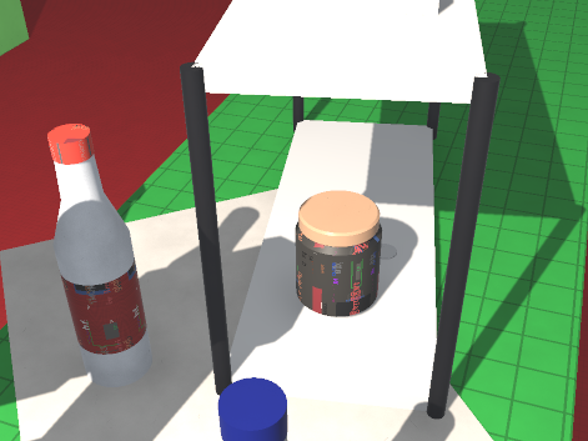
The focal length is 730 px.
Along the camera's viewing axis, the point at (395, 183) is 34.1 in out.
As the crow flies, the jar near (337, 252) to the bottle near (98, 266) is 7.9 in.
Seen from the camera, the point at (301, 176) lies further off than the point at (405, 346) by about 9.4 in.
